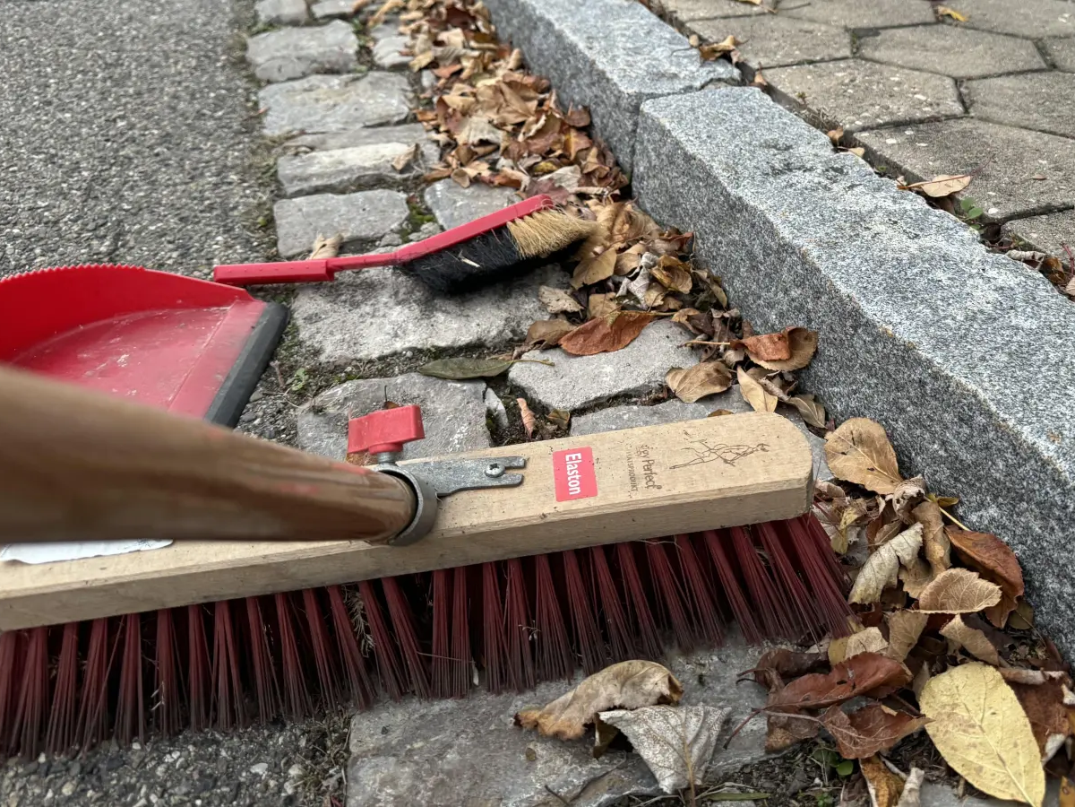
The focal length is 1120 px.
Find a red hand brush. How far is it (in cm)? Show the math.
Pixel: (446, 252)
Opposite edges: (217, 281), (596, 229)
Apparent size = √((596 - 217)² + (281 - 229)²) = 383 px
Physical size ≈ 26.5 cm
Distance from the camera = focal length · physical size / apparent size = 1120 · 26.5 / 383 = 77.5 cm
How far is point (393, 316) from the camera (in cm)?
78.7
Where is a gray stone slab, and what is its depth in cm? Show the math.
Pixel: (413, 313)
Opposite edges: (293, 319), (565, 282)
Apparent size = √((565 - 293)² + (319 - 282)²) = 275 px
Physical size ≈ 19.3 cm
Distance from the camera = focal length · physical size / apparent size = 1120 · 19.3 / 275 = 78.6 cm
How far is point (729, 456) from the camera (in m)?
0.56
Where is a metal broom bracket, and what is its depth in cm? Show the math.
Pixel: (425, 474)
Opposite edges: (348, 431), (517, 486)
Apparent size = √((517 - 348)² + (486 - 431)²) = 178 px
Physical size ≈ 8.8 cm
Distance from the camera = focal length · physical size / apparent size = 1120 · 8.8 / 178 = 55.4 cm
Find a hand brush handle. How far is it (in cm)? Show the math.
Pixel: (372, 262)
Opposite edges: (217, 282), (553, 207)
Apparent size = √((553 - 217)² + (282 - 207)²) = 344 px
Physical size ≈ 24.2 cm
Distance from the camera = focal length · physical size / apparent size = 1120 · 24.2 / 344 = 78.8 cm
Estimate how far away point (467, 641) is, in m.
0.57
